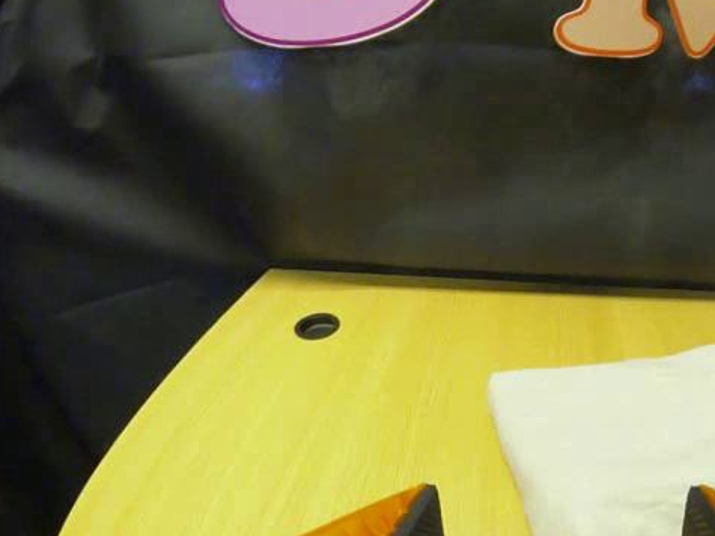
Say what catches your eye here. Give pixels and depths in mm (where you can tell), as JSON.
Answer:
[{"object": "tabletop", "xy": [331, 420], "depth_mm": 401}, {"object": "trousers", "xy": [670, 450]}]

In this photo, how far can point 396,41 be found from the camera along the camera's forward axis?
1.342ft

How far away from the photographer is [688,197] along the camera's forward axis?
405mm

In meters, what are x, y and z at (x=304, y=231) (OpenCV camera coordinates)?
(-0.064, -0.048, 0.566)

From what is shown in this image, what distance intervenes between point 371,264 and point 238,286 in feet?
0.66

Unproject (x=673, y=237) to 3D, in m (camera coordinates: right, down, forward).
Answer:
(0.331, -0.042, 0.430)

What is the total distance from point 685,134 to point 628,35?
0.430 feet

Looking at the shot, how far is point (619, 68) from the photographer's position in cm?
36.7

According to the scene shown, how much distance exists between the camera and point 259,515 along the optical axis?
314mm

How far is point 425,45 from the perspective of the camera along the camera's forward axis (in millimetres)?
405

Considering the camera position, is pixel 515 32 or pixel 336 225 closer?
pixel 515 32

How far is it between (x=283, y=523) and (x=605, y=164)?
1.503 ft

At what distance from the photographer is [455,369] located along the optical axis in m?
0.44

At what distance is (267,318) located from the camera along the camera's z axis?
0.58 m

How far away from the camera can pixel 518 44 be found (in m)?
0.38

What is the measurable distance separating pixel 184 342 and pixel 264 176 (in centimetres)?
26.5

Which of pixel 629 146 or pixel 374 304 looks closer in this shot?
pixel 629 146
